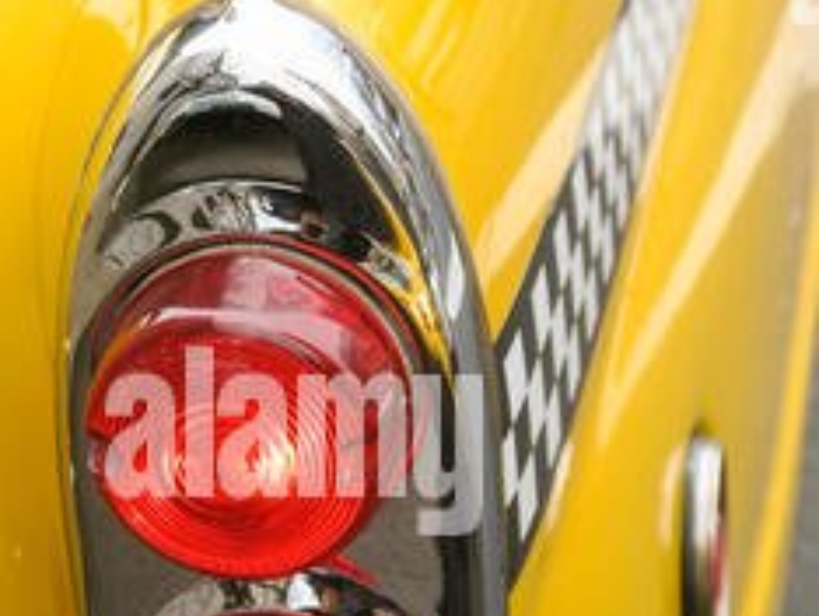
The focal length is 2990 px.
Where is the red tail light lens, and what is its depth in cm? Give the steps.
Position in the image: (250, 411)
Edge pixels: (159, 547), (337, 274)
Size in the image = sqrt((337 - 159)^2 + (547 - 274)^2) = 326 px
True size: about 9.8 cm
Depth = focal length * true size / size in the image = 2990 * 9.8 / 326 = 89.9 cm
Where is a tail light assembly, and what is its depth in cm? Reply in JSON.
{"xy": [288, 582], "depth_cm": 92.6}
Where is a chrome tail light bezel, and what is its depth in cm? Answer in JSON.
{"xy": [400, 593], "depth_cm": 93.0}
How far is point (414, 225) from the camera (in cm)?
89.2
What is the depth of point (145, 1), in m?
0.992
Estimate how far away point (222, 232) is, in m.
0.886
